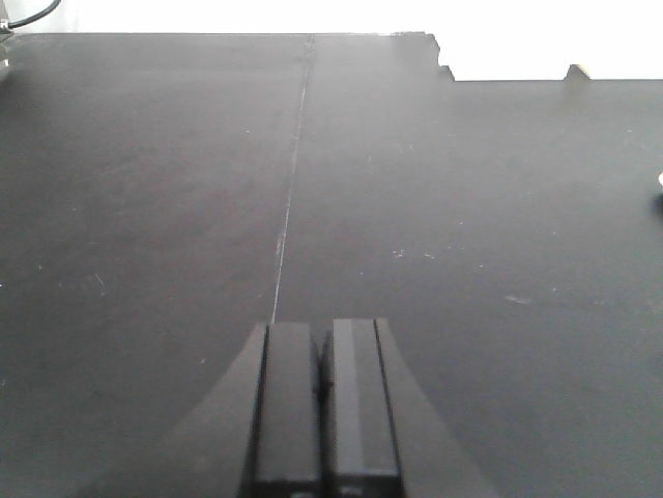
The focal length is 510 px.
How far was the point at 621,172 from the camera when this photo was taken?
42.7cm

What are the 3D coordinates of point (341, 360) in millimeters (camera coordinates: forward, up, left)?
(97, -25, -4)

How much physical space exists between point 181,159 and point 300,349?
0.389m

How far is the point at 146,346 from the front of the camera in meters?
0.285

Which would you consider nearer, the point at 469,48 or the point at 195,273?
the point at 195,273

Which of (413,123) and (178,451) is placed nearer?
(178,451)

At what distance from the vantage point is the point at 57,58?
2.236ft

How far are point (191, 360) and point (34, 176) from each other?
0.863ft

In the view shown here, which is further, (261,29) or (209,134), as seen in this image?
(261,29)

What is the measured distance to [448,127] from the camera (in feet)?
1.650

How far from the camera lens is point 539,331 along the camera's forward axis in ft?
0.954

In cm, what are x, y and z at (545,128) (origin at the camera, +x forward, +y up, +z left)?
(49.6, 9.6, -21.7)

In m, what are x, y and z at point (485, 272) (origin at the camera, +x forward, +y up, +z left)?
(0.332, -0.029, -0.107)

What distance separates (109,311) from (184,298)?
0.044m

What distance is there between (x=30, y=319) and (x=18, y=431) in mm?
78

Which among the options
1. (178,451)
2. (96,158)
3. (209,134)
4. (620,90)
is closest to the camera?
(178,451)

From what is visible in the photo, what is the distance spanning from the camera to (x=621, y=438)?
23.7 cm

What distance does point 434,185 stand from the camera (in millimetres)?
417

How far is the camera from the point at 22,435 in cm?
24.2

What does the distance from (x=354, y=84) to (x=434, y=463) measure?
565mm

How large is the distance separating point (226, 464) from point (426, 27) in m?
0.788

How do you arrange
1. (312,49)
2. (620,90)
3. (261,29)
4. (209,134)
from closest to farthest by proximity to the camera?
1. (209,134)
2. (620,90)
3. (312,49)
4. (261,29)

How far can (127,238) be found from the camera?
1.200 ft
